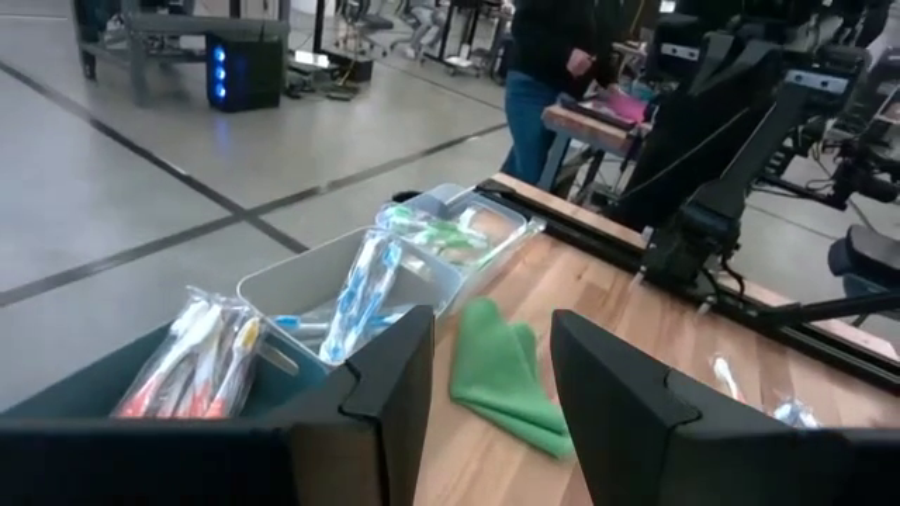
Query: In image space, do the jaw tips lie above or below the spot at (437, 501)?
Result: In the camera image, the jaw tips are above the spot at (437, 501).
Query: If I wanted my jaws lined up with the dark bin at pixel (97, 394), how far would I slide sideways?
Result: It comes to 0.248 m to the left.
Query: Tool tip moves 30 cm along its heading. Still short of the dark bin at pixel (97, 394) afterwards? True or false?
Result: false
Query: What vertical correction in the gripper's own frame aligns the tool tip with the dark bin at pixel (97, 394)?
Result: It's 0.133 m down.
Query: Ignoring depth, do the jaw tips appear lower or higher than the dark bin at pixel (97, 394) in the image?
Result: The jaw tips are higher in the image.
